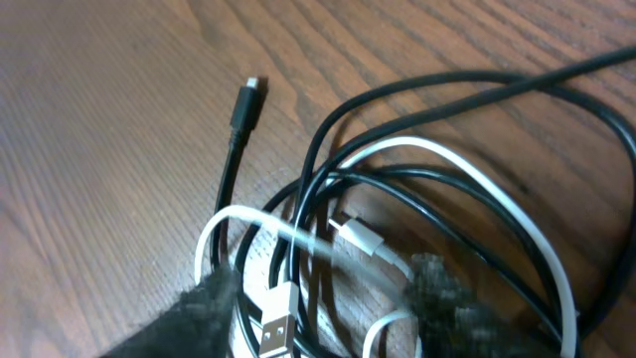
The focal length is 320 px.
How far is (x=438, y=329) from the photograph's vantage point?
0.252 ft

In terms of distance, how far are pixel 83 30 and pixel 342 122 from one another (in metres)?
0.208

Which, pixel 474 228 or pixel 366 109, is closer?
pixel 474 228

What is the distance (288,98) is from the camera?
0.159m

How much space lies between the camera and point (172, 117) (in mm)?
186

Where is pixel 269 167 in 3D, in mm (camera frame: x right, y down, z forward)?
(-22, -5, 159)

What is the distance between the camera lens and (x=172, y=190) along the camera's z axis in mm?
180

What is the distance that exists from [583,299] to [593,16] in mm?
102

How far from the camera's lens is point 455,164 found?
124mm

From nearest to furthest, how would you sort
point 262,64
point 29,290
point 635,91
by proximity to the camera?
point 635,91 → point 262,64 → point 29,290

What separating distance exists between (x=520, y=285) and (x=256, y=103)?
13.7 cm

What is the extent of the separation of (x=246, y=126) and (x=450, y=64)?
9.8cm

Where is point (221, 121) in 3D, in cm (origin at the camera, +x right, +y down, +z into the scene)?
(-5.0, -3.0, 17.3)

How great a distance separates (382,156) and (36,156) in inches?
9.70

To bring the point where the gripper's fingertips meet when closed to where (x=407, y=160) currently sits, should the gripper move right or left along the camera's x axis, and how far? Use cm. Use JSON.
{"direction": "right", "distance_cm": 3.9}

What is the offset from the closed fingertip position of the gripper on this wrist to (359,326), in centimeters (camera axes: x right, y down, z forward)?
(1.9, 2.8, 4.0)

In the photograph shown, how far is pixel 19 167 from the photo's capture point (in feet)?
0.771

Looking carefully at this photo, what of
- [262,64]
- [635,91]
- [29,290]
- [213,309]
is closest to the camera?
[213,309]

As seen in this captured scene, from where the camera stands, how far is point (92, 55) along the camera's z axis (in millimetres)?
219

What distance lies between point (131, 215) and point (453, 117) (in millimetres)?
181

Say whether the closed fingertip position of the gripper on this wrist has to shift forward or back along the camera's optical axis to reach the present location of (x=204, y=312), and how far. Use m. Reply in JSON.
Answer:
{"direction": "back", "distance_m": 0.024}

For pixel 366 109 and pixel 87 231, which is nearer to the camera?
pixel 366 109

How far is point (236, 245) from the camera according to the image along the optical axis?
0.161 meters

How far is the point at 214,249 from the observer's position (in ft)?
0.531

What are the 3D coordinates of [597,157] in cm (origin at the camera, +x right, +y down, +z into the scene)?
(9.9, -0.7, 11.2)

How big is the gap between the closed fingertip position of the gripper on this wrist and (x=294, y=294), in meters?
0.031

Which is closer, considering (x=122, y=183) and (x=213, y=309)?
(x=213, y=309)
